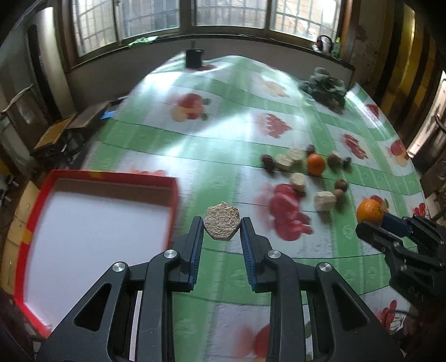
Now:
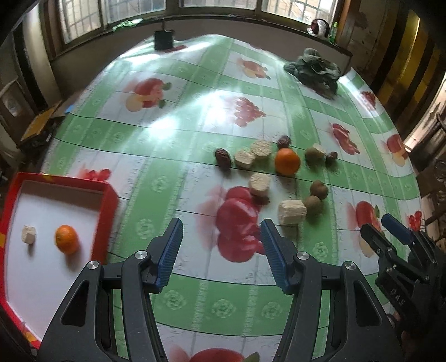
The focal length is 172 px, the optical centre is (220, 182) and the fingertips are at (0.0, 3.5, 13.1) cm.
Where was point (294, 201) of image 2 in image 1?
[327, 192]
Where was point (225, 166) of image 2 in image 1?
[270, 168]
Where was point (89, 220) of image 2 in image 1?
[150, 214]
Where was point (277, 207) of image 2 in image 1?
[313, 198]
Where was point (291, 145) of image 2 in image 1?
[316, 152]
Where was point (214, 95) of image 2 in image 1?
[247, 111]
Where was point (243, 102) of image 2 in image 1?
[272, 118]
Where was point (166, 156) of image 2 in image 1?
[218, 160]
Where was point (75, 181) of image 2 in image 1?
[134, 177]
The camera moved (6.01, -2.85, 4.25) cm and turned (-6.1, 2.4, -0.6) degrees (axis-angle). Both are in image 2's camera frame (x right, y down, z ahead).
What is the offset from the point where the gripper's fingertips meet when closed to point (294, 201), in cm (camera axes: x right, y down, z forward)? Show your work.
In image 1: (327, 192)
Lens distortion: significant, but it mostly cancels in the depth
Without the rotation = (327, 192) rotated by (6.1, -2.4, 0.6) degrees = (317, 175)
Shift in y = 175 − 201 = -26 px
Pixels from centre = 175 − 182 = -7 px
Depth = (focal length × move down − pixels from centre × move ahead) / shift = (172 × (-2.85) − (-7) × 4.25) / (-26) = (-490.2 − (-29.75)) / (-26) = -460.45 / (-26) = 17.7 cm
Right of the camera ≈ 8.2 cm
Down from the camera ≈ 2.1 cm
From the fingertips = (right, down, depth) − fingertips = (8.2, 2.1, 17.7) − (0.0, 3.5, 13.1) = (8.2, -1.4, 4.6) cm
Is that point where the fingertips would close? no
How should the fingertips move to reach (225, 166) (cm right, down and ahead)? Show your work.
In image 1: (270, 168)
Lens distortion: small
Without the rotation = (270, 168) rotated by (6.1, -2.4, 0.6) degrees = (263, 150)
Shift in x = 263 − 225 = 38 px
Pixels from centre = 263 − 220 = 43 px
Depth = (focal length × move right − pixels from centre × move ahead) / shift = (172 × 6.01 − 43 × 4.25) / 38 = (1033.72 − 182.75) / 38 = 850.97 / 38 = 22.4 cm
Right of the camera ≈ 0.5 cm
Down from the camera ≈ -2.0 cm
From the fingertips = (right, down, depth) − fingertips = (0.5, -2.0, 22.4) − (0.0, 3.5, 13.1) = (0.5, -5.5, 9.3) cm
Is that point where the fingertips would close? no
